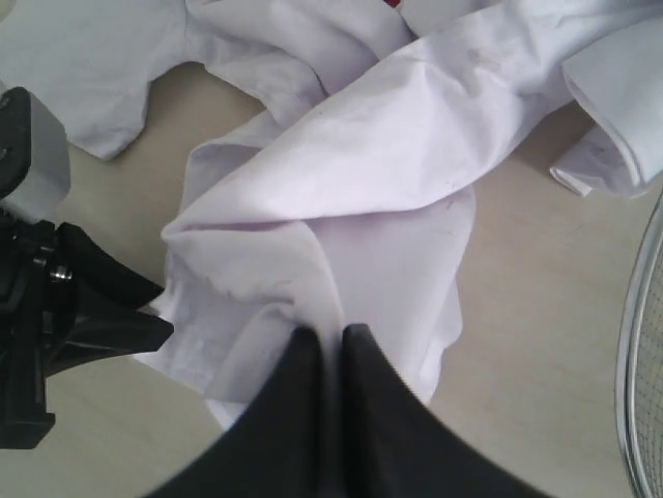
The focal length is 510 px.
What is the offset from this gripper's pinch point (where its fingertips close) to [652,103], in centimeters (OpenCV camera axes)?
(12.9, -8.4, 8.8)

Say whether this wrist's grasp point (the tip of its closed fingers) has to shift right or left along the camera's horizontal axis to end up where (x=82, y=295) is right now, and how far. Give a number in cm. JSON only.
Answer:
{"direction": "left", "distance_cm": 11.9}

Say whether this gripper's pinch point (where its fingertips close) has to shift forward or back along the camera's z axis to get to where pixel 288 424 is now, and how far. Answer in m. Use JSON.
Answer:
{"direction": "back", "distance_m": 0.042}

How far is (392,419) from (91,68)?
1.279ft

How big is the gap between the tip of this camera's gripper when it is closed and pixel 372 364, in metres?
0.026

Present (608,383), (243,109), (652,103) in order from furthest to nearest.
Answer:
(243,109), (608,383), (652,103)

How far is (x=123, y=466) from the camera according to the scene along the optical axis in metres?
0.322

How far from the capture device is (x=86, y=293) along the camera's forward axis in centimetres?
24.6

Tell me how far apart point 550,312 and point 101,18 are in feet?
1.238

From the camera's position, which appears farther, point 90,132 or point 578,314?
point 90,132

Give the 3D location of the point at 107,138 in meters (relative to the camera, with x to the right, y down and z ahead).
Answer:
(-0.158, -0.063, 0.365)

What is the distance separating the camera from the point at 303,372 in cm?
9.4

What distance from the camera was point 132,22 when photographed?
1.267 ft

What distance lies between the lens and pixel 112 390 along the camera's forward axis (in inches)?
13.13

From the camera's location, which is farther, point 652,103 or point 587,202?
point 587,202

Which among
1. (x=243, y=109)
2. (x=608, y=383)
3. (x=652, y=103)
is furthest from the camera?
(x=243, y=109)

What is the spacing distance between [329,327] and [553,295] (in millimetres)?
203

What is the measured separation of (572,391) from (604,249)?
7.7 centimetres

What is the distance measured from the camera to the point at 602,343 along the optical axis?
267 millimetres

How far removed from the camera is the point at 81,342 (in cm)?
24.1

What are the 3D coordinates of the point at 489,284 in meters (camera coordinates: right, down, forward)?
(0.089, 0.032, 0.286)

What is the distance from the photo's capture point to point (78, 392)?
0.340m

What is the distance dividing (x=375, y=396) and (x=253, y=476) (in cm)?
2.7

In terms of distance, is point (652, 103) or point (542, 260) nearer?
point (652, 103)

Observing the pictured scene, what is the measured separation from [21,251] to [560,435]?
10.83 inches

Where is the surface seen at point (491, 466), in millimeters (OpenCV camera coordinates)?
(21, 30, 66)

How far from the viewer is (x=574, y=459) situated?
0.855 feet
